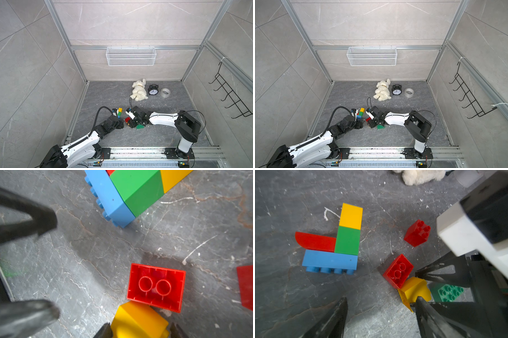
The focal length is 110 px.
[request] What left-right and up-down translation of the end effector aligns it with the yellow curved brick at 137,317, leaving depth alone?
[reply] 0.5 cm left, then 0.9 cm up
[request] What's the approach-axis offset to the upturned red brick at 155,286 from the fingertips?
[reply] 1.6 cm
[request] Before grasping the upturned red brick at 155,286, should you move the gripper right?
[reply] Yep
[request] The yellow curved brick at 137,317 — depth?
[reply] 9.4 cm
